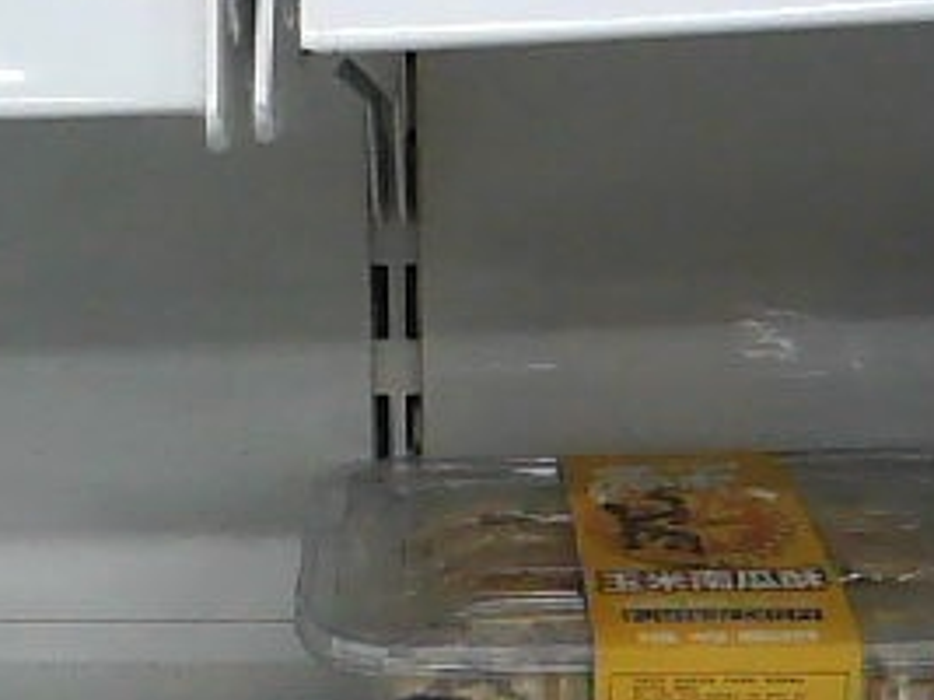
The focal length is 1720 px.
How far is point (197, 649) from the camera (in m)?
0.682
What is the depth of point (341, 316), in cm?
64.1
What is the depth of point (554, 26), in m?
0.237
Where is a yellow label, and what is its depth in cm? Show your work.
Pixel: (729, 663)
Edge pixels: (596, 674), (861, 655)
Span in the image = sqrt((861 - 596)**2 + (674 - 655)**2) = 266 px
Physical span ~ 7.4 cm
Distance from the camera = focal length * physical span / span in the image = 1720 * 7.4 / 266 = 47.8 cm
